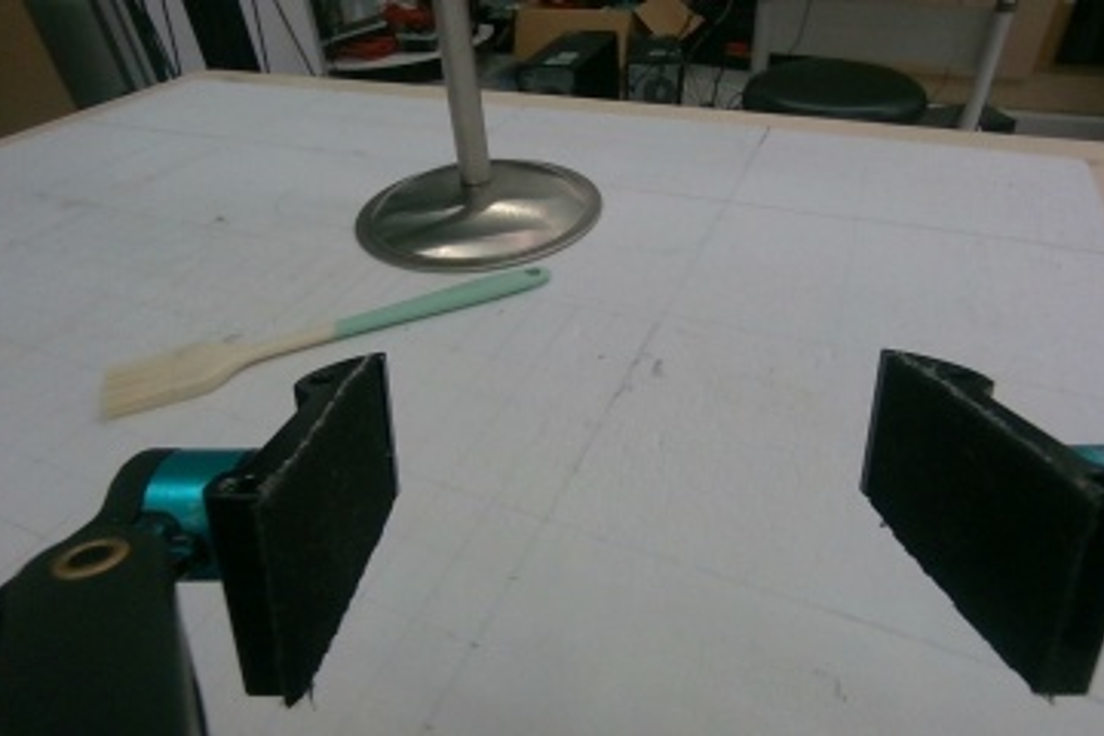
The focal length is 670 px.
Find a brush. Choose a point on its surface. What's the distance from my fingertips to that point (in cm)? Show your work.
Where the fingertips would meet: pixel (613, 417), depth ≈ 11.2 cm
Brush: pixel (326, 335), depth ≈ 30.7 cm
Ahead = object depth - fingertip depth = 30.7 - 11.2 = 19.5 cm
Right of the fingertips ≈ -11.7 cm
Down from the fingertips ≈ -2.4 cm
Straight-line distance = sqrt(ahead^2 + right^2 + down^2) = sqrt(19.5^2 + (-11.7)^2 + (-2.4)^2) = 22.9 cm
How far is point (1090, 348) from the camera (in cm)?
26.1
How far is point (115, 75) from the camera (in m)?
2.047
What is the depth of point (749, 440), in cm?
23.8
